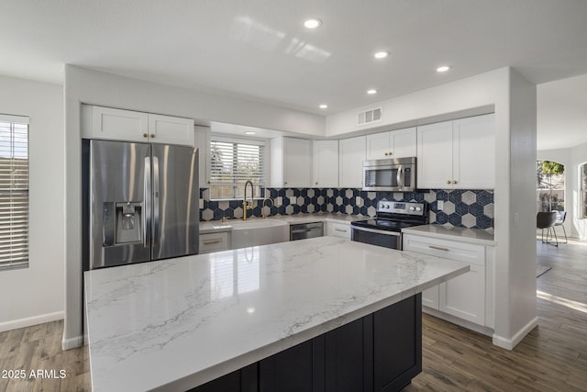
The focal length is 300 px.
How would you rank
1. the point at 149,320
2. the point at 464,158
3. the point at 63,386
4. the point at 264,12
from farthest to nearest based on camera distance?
1. the point at 464,158
2. the point at 63,386
3. the point at 264,12
4. the point at 149,320

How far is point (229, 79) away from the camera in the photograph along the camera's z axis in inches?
112

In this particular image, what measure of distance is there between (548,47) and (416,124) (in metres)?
1.40

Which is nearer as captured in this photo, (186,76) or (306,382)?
(306,382)

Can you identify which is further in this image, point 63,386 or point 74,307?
point 74,307

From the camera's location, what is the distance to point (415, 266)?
5.74 feet

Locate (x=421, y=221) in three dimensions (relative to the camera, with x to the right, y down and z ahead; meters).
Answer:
(1.62, 0.33, 3.78)

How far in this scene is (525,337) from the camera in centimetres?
277

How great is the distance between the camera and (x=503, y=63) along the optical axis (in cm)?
246

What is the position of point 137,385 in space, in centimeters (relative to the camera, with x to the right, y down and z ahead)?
(-37, 45, 71)

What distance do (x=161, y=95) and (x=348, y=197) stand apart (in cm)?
313

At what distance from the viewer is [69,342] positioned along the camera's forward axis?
2.62 metres

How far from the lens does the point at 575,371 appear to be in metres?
2.28

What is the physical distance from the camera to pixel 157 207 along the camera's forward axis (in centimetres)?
285

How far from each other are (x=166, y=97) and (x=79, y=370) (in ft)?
8.09

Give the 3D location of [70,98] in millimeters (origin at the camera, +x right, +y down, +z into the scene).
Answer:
(-1884, -820, 2520)

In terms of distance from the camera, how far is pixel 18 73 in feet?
9.25

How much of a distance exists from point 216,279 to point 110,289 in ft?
1.55

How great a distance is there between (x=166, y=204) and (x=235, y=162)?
1501 mm

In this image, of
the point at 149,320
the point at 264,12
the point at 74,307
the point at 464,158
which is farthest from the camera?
the point at 464,158

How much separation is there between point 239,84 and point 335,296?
2.39 m

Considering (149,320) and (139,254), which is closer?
(149,320)

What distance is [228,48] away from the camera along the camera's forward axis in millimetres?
2215
